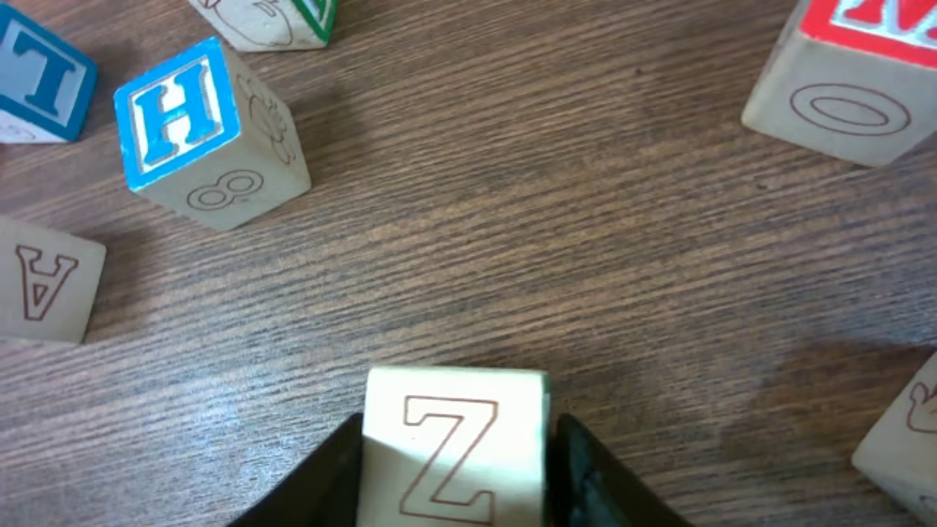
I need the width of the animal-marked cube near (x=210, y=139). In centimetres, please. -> roughly 4.4 centimetres
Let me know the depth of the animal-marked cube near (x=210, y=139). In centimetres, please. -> roughly 10.5 centimetres
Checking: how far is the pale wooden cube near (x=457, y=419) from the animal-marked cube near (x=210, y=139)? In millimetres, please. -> roughly 81 millimetres
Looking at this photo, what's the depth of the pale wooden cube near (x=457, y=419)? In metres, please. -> roughly 0.081 metres
